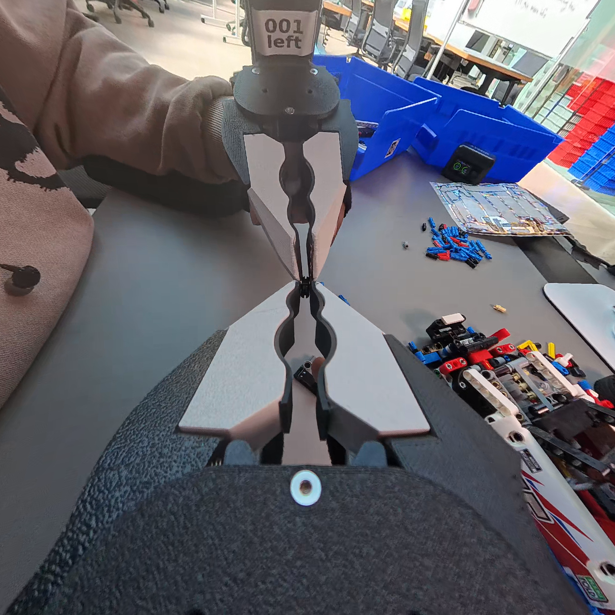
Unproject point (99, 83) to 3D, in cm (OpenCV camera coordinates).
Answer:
(-19.1, -20.6, 23.7)

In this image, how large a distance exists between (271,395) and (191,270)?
0.202 m

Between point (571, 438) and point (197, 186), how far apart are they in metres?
0.390

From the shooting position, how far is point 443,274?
0.327 meters

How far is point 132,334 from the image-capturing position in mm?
191

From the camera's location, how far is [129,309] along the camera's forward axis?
202 mm

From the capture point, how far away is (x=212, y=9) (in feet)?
13.810

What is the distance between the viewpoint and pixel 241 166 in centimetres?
16.1

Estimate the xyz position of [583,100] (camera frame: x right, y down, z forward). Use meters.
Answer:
(3.795, -2.856, 3.553)

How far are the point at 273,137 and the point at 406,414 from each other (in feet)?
0.631

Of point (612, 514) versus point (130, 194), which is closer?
point (612, 514)

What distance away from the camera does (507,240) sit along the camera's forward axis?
0.429 metres

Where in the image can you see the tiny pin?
[304,289]

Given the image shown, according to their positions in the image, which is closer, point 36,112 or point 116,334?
point 116,334

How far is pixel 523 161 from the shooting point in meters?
0.576

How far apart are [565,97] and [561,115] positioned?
241 millimetres

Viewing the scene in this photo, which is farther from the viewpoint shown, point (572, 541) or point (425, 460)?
point (572, 541)

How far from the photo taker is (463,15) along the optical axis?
79.40 inches
